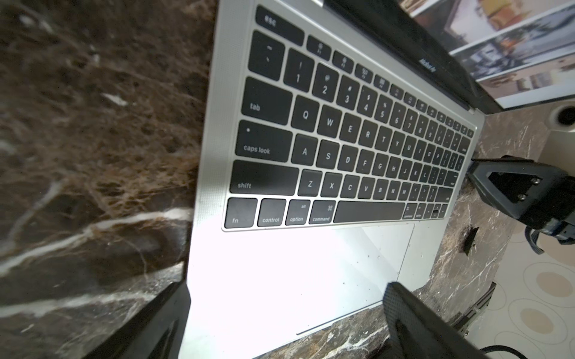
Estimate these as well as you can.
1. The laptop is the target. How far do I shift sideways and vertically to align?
right 3.9cm; up 6.6cm
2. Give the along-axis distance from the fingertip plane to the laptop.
7.0cm
